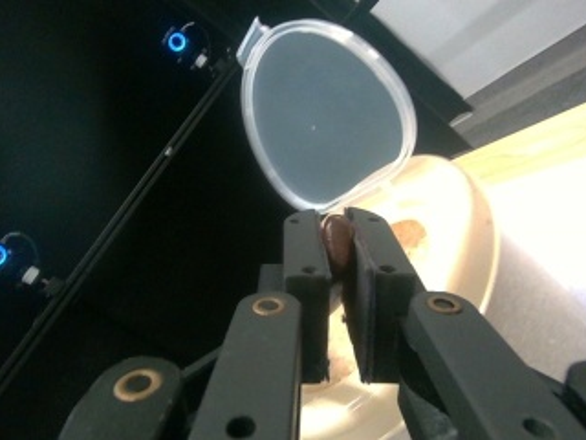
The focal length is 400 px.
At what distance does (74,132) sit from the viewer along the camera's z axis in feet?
3.84

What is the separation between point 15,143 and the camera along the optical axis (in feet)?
3.60

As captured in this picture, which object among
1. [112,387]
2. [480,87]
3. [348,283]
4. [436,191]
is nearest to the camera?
[112,387]

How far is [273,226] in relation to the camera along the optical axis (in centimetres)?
145.3

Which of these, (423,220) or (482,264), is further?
(423,220)

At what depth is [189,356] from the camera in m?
1.27

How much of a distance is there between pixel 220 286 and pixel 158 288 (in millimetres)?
201

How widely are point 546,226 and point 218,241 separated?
3.687 ft

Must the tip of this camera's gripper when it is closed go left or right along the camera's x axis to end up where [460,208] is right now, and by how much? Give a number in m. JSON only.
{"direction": "right", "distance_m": 0.074}

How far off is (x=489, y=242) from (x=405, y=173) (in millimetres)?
86

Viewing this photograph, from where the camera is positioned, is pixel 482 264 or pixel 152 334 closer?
pixel 482 264

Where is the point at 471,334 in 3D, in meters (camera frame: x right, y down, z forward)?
(0.028, 0.018, 0.062)

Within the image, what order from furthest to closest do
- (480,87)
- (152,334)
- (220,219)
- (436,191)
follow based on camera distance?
(480,87), (220,219), (152,334), (436,191)

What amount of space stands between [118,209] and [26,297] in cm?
33.5

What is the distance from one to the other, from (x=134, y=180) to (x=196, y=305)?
0.44 meters

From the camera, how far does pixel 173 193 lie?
129.2cm

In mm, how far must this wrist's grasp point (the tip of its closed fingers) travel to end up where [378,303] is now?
37

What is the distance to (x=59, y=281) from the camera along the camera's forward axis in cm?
110.6

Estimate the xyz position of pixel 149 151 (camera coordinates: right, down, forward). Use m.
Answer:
(-0.457, -0.219, 1.269)

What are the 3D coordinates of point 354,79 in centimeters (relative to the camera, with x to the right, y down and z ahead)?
(3.6, -8.3, 23.4)

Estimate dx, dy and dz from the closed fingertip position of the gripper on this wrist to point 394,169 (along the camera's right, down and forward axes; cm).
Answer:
(5.6, -3.9, 14.4)

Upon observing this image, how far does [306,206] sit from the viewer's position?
0.34m

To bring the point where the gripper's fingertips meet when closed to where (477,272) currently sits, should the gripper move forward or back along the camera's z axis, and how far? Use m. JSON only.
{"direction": "forward", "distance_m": 0.066}

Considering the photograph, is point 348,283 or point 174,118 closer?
point 348,283

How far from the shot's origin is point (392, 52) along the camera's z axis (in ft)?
5.64

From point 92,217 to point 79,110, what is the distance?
12.59 inches

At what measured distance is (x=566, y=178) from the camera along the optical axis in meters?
0.35
